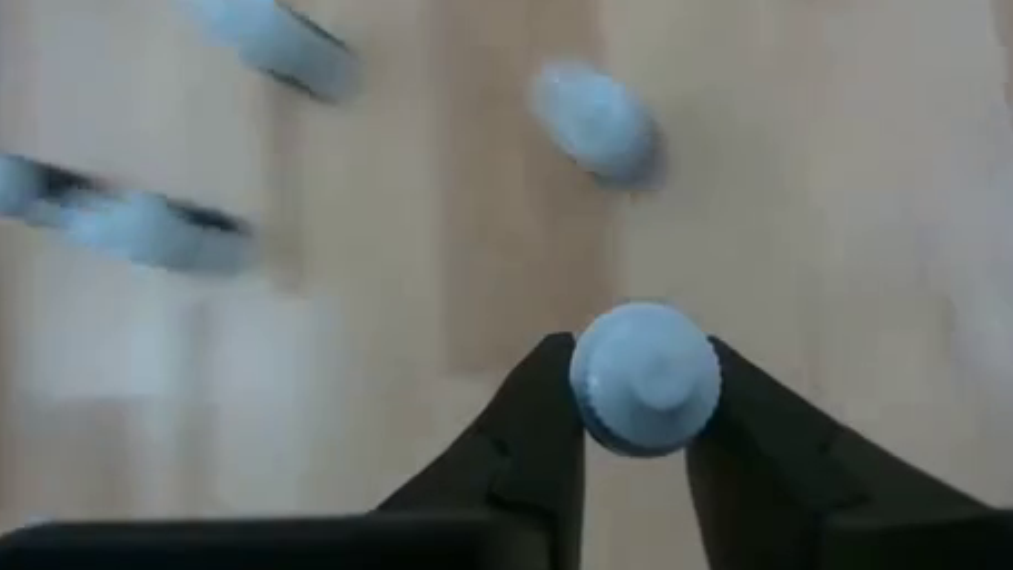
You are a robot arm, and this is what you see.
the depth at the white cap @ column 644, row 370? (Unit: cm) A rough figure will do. 8 cm
